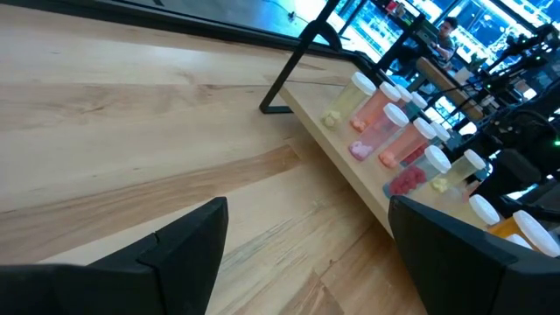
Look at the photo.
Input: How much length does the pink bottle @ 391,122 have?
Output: approx. 6.4 cm
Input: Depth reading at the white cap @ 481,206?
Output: approx. 23.6 cm
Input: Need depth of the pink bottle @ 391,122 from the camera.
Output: approx. 26.9 cm
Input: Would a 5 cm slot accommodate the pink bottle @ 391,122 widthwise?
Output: yes
